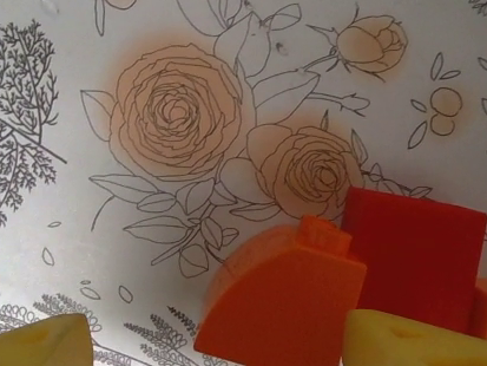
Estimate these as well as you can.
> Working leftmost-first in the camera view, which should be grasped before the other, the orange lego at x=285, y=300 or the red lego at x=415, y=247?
the orange lego
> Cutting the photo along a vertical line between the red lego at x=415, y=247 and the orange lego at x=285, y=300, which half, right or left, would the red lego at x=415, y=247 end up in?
right
